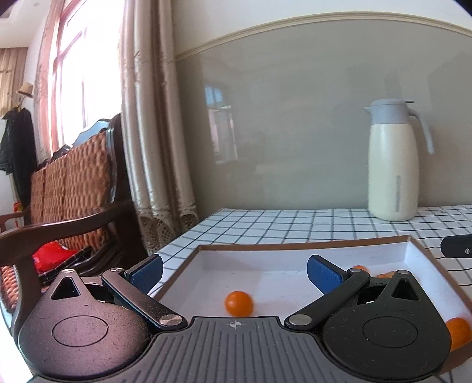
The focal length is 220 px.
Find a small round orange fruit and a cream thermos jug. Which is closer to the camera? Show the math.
Small round orange fruit: pixel (238, 302), depth ≈ 22.5 cm
Cream thermos jug: pixel (394, 165), depth ≈ 37.6 cm
Depths: 22.5 < 37.6
Closer to the camera: small round orange fruit
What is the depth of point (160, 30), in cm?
53.3
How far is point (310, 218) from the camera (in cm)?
51.0
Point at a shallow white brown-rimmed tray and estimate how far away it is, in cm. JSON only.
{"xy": [271, 273], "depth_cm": 31.3}
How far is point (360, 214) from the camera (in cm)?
48.3
